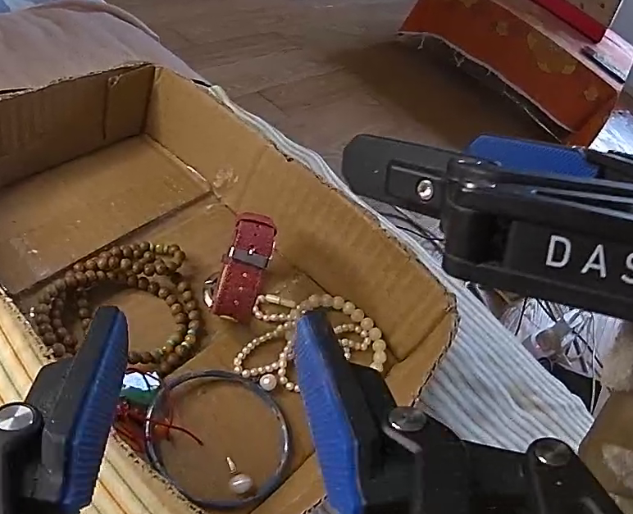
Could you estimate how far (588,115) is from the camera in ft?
4.18

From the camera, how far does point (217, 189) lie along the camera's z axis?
33.1 cm

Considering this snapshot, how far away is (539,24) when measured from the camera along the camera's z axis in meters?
1.31

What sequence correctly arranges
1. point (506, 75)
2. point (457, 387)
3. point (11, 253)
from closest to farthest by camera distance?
point (11, 253), point (457, 387), point (506, 75)

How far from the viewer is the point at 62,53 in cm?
39.9

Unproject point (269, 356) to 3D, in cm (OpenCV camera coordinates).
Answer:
(-2.4, 5.3, 26.7)

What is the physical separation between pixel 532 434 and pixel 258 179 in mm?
246

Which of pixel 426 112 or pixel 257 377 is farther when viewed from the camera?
pixel 426 112

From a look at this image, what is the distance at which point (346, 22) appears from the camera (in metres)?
1.55

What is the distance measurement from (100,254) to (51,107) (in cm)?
10.0

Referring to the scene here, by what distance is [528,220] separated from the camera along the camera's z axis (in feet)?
0.31

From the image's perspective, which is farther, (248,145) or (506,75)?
(506,75)

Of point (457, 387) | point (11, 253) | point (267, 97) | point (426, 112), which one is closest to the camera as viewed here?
point (11, 253)

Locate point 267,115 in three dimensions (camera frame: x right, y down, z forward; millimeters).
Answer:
(-98, -294, 1026)

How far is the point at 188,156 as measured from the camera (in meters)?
0.33

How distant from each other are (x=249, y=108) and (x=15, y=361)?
0.89m

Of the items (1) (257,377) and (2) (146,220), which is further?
(2) (146,220)

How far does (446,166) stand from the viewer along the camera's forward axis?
130 mm

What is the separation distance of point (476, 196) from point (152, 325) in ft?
0.66

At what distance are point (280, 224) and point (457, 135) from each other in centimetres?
105.2

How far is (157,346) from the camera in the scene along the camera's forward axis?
248mm

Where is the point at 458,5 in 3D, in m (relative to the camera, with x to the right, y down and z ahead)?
(0.466, -0.734, 1.363)

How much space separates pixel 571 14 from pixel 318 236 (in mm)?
1649
